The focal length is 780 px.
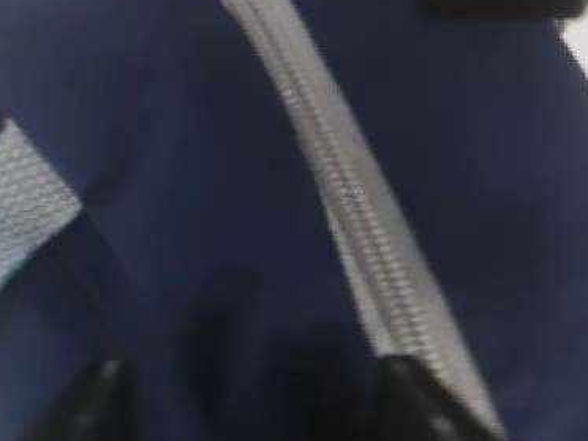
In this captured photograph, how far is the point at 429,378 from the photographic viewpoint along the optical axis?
109 millimetres

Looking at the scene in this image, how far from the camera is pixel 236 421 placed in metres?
0.115

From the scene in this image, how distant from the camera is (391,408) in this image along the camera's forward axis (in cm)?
10.5

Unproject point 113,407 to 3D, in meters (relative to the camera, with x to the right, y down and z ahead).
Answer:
(-0.023, 0.024, 0.099)

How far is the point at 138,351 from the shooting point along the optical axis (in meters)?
0.118

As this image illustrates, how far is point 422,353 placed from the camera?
124mm

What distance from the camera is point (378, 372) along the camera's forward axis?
0.373 ft

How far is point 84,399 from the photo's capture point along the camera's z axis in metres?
0.099

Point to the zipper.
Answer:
(318, 124)

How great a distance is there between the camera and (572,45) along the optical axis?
15.30 inches
